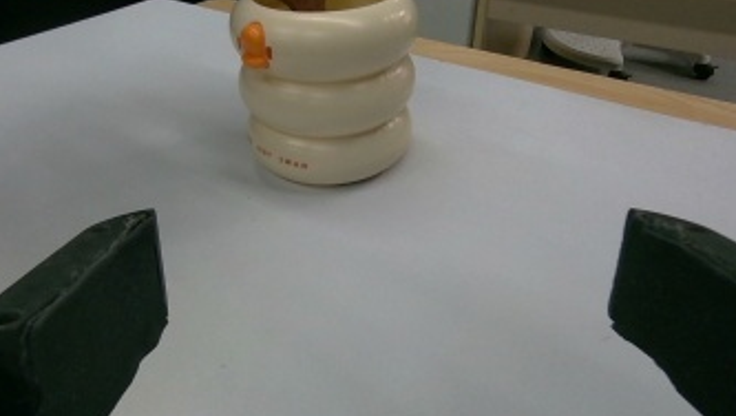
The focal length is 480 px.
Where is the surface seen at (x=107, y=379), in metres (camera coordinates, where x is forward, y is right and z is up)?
(0.069, -0.039, -0.026)

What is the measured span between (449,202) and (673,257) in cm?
19.3

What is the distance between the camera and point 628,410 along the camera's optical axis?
0.591ft

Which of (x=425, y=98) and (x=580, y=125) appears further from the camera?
(x=425, y=98)

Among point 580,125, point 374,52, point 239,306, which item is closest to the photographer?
point 239,306

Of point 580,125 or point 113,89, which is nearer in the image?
point 580,125

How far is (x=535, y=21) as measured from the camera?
138.3 centimetres

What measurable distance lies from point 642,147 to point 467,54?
0.21m

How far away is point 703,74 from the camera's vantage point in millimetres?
1803

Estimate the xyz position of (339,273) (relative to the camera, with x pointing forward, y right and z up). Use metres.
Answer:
(0.230, -0.014, -0.031)

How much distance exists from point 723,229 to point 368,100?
19.6cm

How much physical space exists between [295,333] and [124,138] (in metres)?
0.21

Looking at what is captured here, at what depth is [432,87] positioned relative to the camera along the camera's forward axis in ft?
1.28

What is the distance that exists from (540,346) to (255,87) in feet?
0.60

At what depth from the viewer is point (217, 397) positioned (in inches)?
7.07

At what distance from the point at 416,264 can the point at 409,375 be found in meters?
0.06

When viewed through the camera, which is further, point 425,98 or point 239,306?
point 425,98

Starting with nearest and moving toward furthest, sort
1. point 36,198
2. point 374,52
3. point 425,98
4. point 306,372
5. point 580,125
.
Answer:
point 306,372
point 374,52
point 36,198
point 580,125
point 425,98

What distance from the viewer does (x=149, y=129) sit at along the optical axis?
0.34 meters

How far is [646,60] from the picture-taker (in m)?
1.93

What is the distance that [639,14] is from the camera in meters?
1.24

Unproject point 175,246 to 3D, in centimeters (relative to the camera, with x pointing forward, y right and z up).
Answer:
(24.3, -10.0, -2.0)

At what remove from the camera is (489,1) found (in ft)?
4.66
